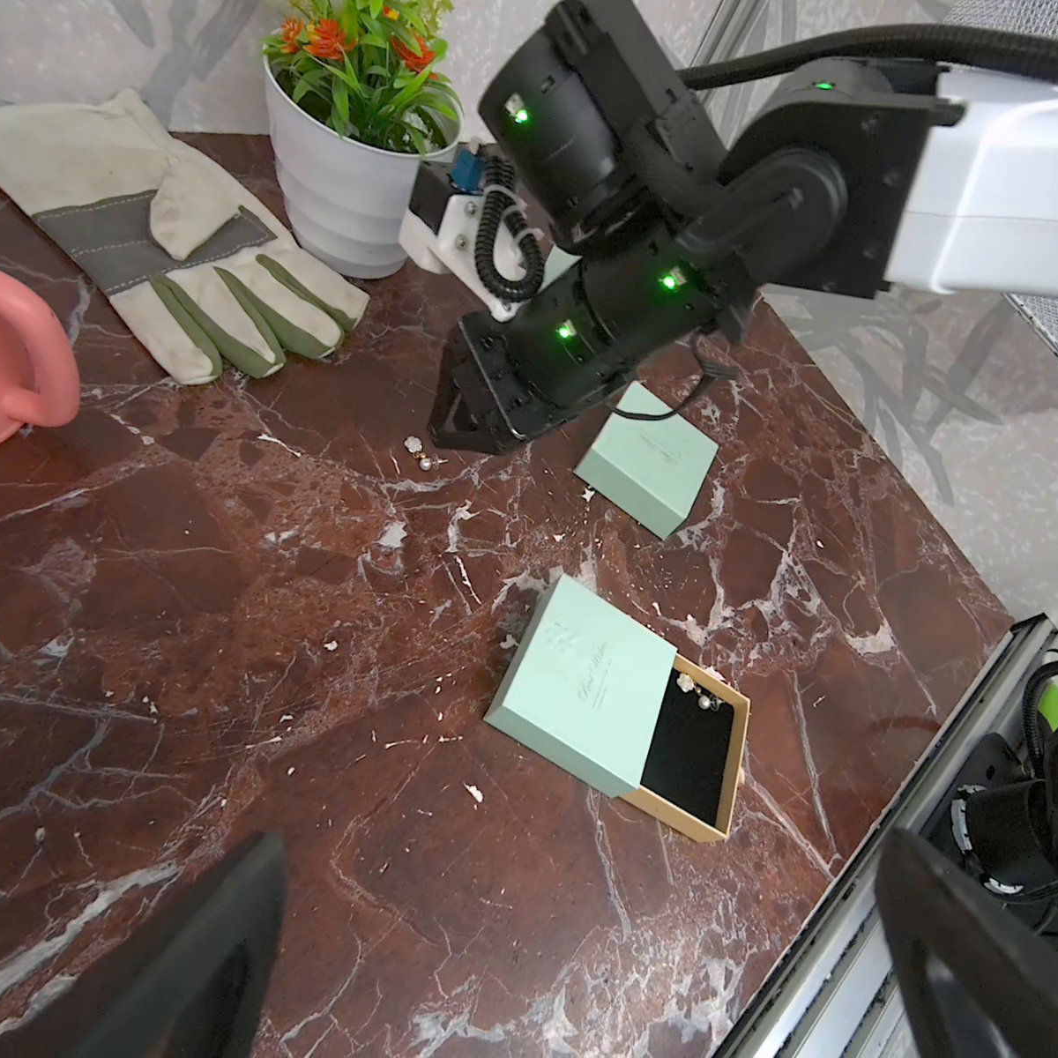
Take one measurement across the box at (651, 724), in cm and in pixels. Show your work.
Actual size ≈ 16.7 cm
Edge pixels: (520, 644), (739, 778)
Size in pixels = sqrt((739 - 520)^2 + (778 - 644)^2) = 257 px
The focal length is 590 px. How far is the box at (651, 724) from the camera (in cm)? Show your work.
Distance from the camera = focal length * actual size / size in pixels = 590 * 16.7 / 257 = 38.3 cm
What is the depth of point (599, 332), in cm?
28.3
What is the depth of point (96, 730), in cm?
28.1
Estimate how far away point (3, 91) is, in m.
0.420
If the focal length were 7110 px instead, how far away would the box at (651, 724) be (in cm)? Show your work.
Distance from the camera = focal length * actual size / size in pixels = 7110 * 16.7 / 257 = 462.0 cm
